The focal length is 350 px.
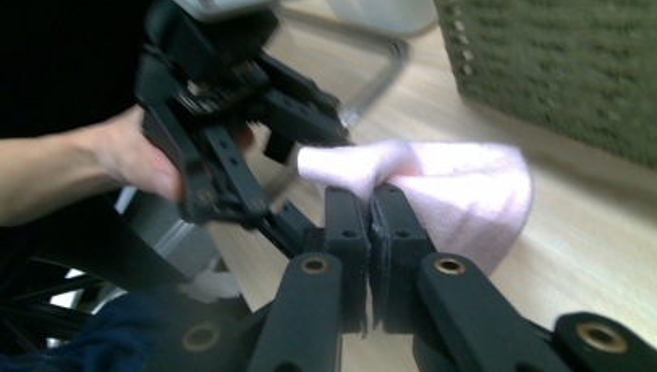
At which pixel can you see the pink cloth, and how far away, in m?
[463,194], 0.104 m

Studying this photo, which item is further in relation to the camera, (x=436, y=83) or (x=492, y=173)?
(x=436, y=83)

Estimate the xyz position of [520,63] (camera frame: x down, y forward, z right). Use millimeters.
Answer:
(-61, 173, 95)

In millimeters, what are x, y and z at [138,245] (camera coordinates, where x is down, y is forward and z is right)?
(79, 471, -255)

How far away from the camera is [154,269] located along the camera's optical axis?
49.0 cm

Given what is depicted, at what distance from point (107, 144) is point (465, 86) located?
224 mm

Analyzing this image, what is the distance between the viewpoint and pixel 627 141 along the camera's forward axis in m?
0.158

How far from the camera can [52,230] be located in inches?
15.24

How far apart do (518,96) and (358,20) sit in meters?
0.188

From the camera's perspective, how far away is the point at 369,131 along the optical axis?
260 millimetres

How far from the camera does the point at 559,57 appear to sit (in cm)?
15.4

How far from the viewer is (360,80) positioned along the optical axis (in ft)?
0.964

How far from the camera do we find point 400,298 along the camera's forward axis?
0.076 metres

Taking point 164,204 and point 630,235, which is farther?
point 164,204

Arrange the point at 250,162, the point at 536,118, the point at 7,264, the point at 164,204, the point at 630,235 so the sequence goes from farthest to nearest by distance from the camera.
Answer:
the point at 164,204, the point at 7,264, the point at 250,162, the point at 536,118, the point at 630,235

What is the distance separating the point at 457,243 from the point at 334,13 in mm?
312

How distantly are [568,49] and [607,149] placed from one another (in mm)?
57

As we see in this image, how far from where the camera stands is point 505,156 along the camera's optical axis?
0.377ft
